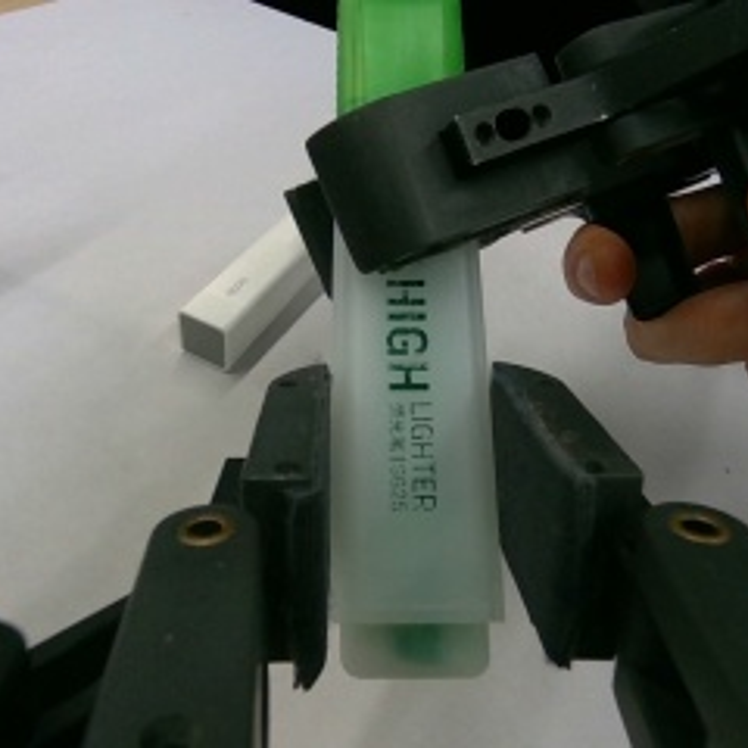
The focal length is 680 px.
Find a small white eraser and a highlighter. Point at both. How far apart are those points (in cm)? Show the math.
Small white eraser: at (254, 291), depth: about 22.8 cm
Highlighter: at (416, 450), depth: about 8.7 cm
Offset across the image: about 5.6 cm
Depth offset = 22.8 - 8.7 = 14.1 cm
Total distance = sqrt(offset across the image^2 + depth offset^2) = sqrt(5.6^2 + 14.1^2) = 15.2 cm
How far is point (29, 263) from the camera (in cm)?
25.6
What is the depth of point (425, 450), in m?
0.09
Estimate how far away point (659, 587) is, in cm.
6.3
